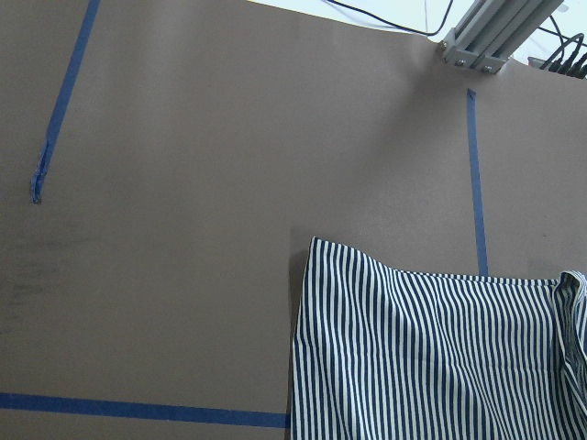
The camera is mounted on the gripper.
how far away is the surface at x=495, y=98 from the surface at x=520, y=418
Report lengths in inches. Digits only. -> 12.9
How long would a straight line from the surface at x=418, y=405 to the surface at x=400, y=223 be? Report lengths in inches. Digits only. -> 6.2
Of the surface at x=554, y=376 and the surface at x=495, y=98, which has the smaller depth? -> surface at x=554, y=376
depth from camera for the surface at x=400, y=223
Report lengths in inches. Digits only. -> 15.7
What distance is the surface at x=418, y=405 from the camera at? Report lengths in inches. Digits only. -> 13.5
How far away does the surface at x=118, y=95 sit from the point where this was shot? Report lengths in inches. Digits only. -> 15.1
